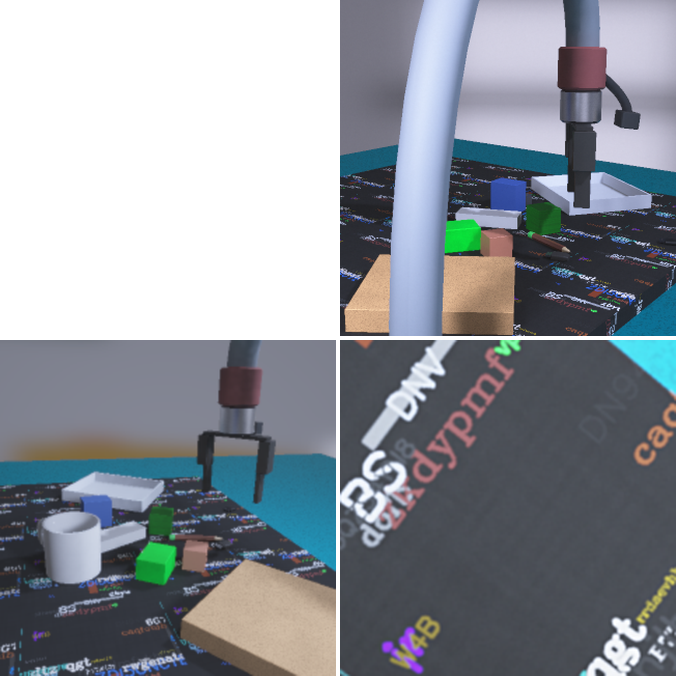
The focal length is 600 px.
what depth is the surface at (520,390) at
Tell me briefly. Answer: Measured from the camera, the surface at (520,390) is 19.8 cm away.
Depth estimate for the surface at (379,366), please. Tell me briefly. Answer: From the lens, the surface at (379,366) is about 18.5 cm away.
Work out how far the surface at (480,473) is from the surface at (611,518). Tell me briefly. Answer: The surface at (480,473) and the surface at (611,518) are 4.6 cm apart.
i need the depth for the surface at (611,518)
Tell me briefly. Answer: The distance between the lens and the surface at (611,518) is 20.9 cm.
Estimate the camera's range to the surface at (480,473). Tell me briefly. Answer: The surface at (480,473) lies at roughly 19.6 cm from the camera.
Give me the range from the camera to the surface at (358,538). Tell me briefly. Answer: From the lens, the surface at (358,538) is about 18.6 cm away.
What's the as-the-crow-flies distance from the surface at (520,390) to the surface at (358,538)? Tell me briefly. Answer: The surface at (358,538) lies at a distance from the surface at (520,390) of about 7.0 cm.
